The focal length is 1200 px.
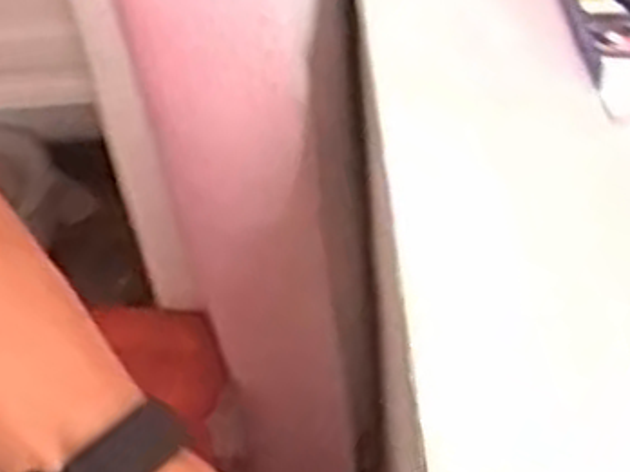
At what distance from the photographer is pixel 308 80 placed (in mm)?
836

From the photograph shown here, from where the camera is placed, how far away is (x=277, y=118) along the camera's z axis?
2.733ft

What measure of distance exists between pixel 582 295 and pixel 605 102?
114mm

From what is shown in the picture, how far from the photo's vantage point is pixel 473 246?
2.224 ft

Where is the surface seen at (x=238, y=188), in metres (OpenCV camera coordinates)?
(-0.052, -0.033, 0.860)

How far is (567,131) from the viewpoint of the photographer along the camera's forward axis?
2.060 ft

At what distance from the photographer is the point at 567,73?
62.5cm

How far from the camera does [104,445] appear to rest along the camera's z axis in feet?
1.374

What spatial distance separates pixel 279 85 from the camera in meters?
0.821

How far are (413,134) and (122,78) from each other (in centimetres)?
27.1

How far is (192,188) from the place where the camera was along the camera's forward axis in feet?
2.920

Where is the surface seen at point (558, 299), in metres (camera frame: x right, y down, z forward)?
(0.140, 0.036, 0.675)

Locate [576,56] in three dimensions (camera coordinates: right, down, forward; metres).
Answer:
(0.140, -0.096, 0.630)

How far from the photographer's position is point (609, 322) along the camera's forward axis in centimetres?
66.7
